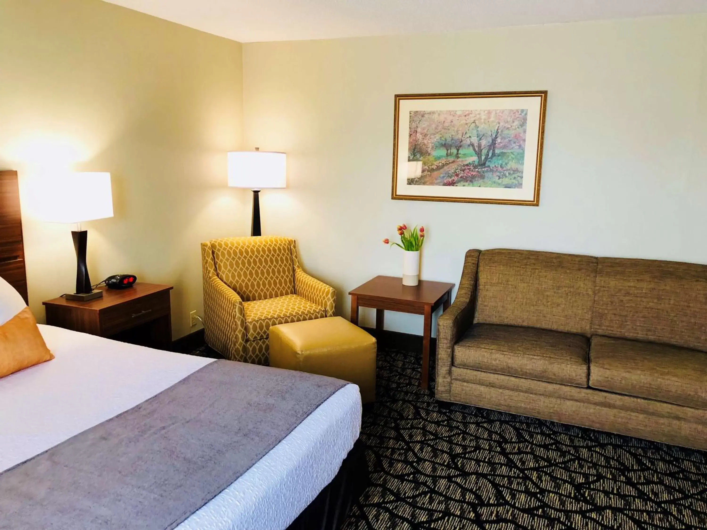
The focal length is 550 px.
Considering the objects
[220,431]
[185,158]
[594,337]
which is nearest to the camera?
[220,431]

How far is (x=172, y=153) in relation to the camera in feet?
12.9

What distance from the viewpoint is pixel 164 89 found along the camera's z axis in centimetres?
380

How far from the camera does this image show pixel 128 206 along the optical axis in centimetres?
361

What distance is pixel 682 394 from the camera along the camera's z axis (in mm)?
2742

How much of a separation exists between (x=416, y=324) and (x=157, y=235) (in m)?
2.05

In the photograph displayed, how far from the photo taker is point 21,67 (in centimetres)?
287

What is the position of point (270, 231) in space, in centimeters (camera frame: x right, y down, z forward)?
(-71, -28, 465)

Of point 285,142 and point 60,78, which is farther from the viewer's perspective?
point 285,142

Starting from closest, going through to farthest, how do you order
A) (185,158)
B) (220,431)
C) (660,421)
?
1. (220,431)
2. (660,421)
3. (185,158)

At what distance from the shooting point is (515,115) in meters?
3.74

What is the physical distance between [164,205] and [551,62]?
112 inches

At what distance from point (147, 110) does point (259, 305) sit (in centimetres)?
153

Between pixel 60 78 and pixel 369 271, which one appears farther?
pixel 369 271

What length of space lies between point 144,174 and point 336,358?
186cm

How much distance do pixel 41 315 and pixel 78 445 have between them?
173cm

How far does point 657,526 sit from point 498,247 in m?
2.07

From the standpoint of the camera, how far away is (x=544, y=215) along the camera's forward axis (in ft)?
12.4

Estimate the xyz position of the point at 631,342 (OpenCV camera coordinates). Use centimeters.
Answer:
(164, 46, 323)

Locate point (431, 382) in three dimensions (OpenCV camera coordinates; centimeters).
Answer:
(52, 79, 366)

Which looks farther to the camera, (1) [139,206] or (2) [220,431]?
(1) [139,206]

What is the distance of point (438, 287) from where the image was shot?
391cm

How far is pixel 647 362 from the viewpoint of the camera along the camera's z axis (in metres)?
2.88
